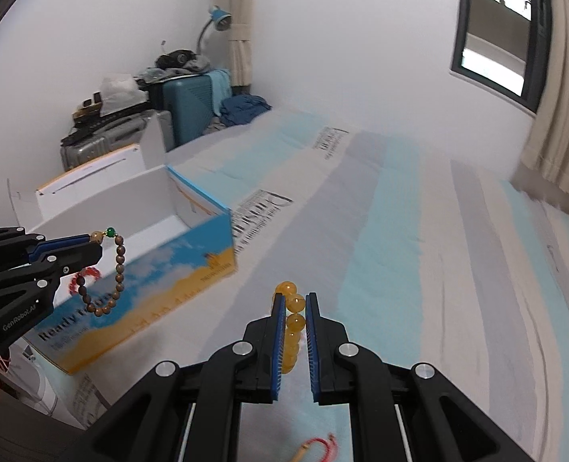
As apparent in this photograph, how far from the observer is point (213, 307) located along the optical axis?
339 mm

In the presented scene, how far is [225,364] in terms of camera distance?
0.066 m

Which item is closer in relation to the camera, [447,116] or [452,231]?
[452,231]

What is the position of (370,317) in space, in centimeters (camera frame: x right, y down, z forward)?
(13.0, 13.2, 34.3)

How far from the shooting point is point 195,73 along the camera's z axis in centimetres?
89.9

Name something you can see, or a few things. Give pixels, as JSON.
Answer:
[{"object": "brown bracelet", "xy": [113, 278]}]

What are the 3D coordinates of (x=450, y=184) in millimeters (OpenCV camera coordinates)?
(607, -178, 752)

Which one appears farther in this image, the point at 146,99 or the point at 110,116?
the point at 146,99

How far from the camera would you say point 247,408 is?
0.231 m

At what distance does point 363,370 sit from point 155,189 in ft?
1.636

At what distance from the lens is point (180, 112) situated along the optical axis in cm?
87.2

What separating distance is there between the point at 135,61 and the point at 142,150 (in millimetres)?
635

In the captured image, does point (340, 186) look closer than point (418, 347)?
No

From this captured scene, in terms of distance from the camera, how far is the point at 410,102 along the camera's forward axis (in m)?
0.885

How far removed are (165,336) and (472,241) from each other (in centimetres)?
72.6

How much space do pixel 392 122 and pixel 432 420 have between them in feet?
3.853

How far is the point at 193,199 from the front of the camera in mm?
394

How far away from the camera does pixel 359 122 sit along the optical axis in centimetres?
104.1
